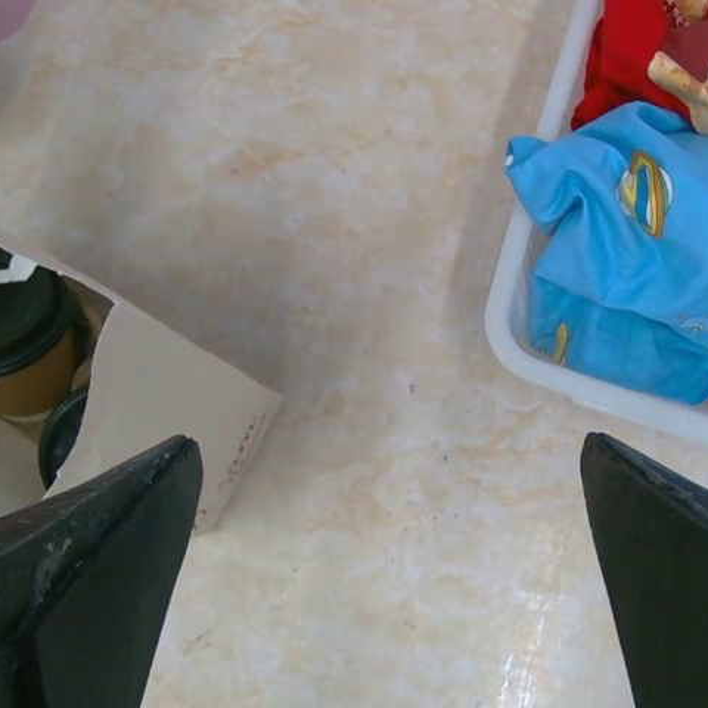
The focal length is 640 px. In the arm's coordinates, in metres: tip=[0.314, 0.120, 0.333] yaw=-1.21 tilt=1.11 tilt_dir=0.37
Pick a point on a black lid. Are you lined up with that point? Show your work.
Black lid: at (61, 428)
Going straight down, the gripper lands at: (405, 492)
Error right in the picture ≈ -0.178 m
Error up in the picture ≈ 0.026 m
Picture right, in the arm's axes = (cos(yaw), sin(yaw)) = (cos(-1.21), sin(-1.21)) = (0.353, -0.936)
Picture up, in the arm's axes = (-sin(yaw), cos(yaw)) = (0.936, 0.353)
Move = error right · picture right + error up · picture up = -0.178 · (0.353, -0.936) + 0.026 · (0.936, 0.353) = (-0.038, 0.176) m
Goal = tip + move = (0.314, 0.120) + (-0.038, 0.176) = (0.276, 0.296) m
Length of the move = √((-0.038)² + 0.176²) = 0.180 m
Lined up (within 0.02 m)? 0.180 ≥ 0.02, so no
